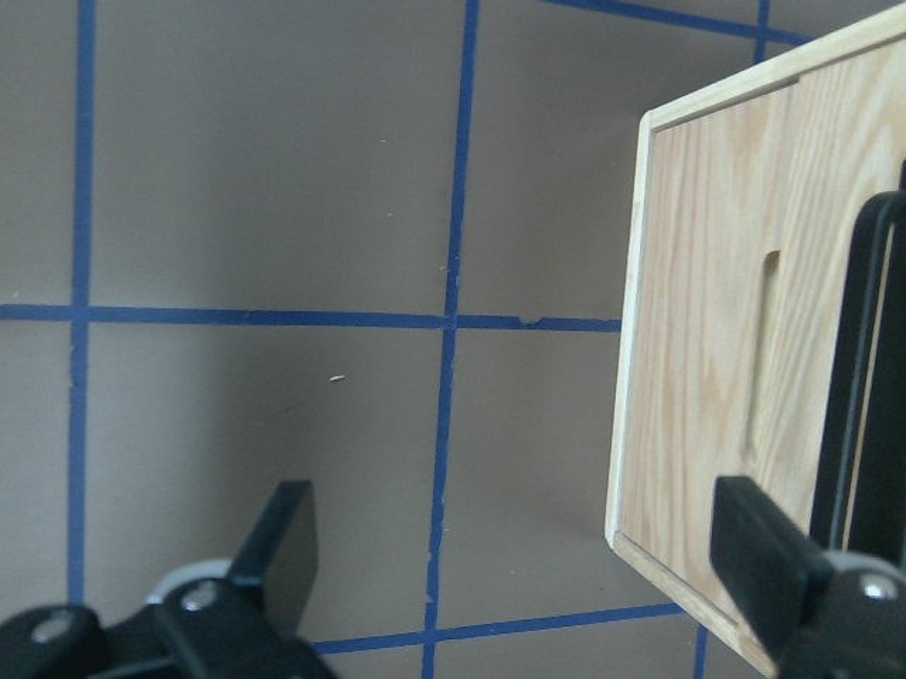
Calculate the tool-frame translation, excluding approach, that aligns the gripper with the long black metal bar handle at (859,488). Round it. It's 15 cm right and 4 cm down.
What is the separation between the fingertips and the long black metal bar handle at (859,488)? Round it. 18 cm away.
